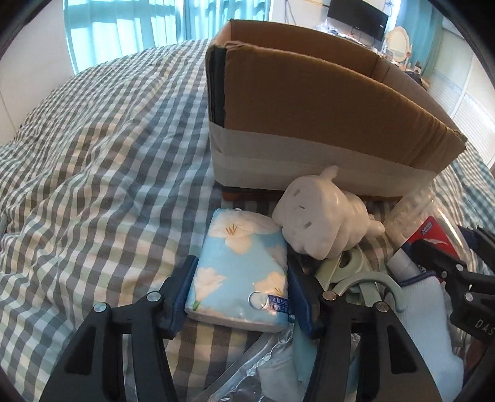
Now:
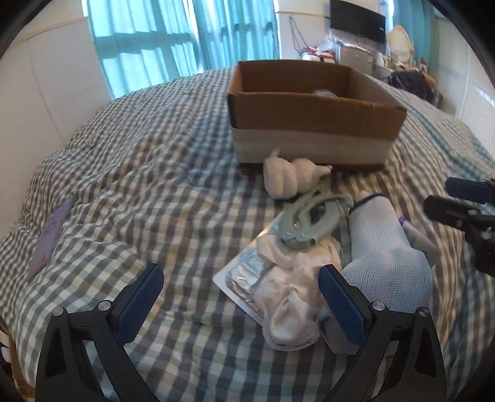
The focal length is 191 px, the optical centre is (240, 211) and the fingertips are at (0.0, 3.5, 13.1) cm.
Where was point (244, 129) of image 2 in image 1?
[233, 129]
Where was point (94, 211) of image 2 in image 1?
[19, 253]
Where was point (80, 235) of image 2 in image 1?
[6, 295]
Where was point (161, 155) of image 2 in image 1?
[98, 160]
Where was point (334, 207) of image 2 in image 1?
[375, 296]
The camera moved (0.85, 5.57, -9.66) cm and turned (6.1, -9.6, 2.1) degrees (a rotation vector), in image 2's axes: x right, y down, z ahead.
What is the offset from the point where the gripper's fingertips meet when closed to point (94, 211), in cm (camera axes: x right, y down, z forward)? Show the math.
Same point in image 1: (19, 253)
Lens distortion: too large to triangulate
Estimated depth ≈ 20.0 cm
Right of the camera ≈ -19.4 cm
Down from the camera ≈ -0.1 cm
Offset = (right, down, depth) - fingertips = (-19.4, -0.1, 20.0) - (0.0, 3.5, 13.1) = (-19.4, -3.6, 6.9) cm
Between the fingers? no
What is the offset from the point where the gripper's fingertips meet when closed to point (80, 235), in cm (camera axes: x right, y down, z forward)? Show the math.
Same point in image 1: (6, 295)
Lens distortion: too large to triangulate
Estimated depth ≈ 16.5 cm
Right of the camera ≈ -18.8 cm
Down from the camera ≈ 2.8 cm
Offset = (right, down, depth) - fingertips = (-18.8, 2.8, 16.5) - (0.0, 3.5, 13.1) = (-18.8, -0.7, 3.4) cm
Between the fingers? no
